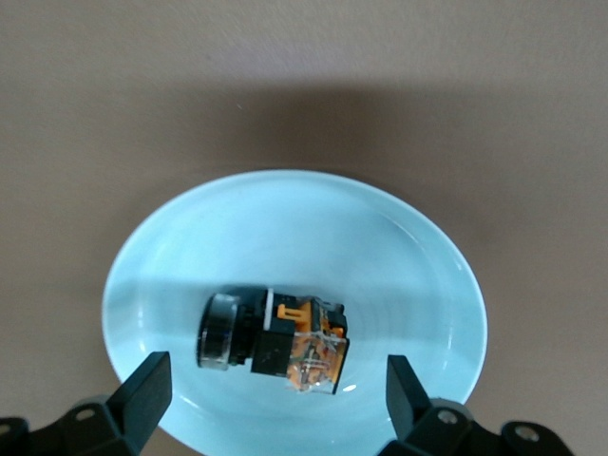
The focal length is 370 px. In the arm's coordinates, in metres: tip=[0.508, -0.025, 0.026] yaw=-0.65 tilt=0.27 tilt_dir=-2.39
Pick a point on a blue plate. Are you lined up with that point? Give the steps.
Blue plate: at (328, 237)
Spot straight below the gripper: (283, 355)
Gap right in the image ≈ 0.021 m
Gap up in the image ≈ 0.047 m
Image right, in the arm's axes = (cos(yaw), sin(yaw)) = (cos(-0.65), sin(-0.65)) = (0.796, -0.605)
Image up, in the arm's axes = (-sin(yaw), cos(yaw)) = (0.605, 0.796)
Move = gap right × image right + gap up × image up = 0.021 × (0.796, -0.605) + 0.047 × (0.605, 0.796) = (0.045, 0.025) m
Goal = tip + move = (0.508, -0.025) + (0.045, 0.025) = (0.553, 0.000) m
Distance to move = √(0.045² + 0.025²) = 0.051 m
Lined up (within 0.02 m)? 0.051 ≥ 0.02, so no
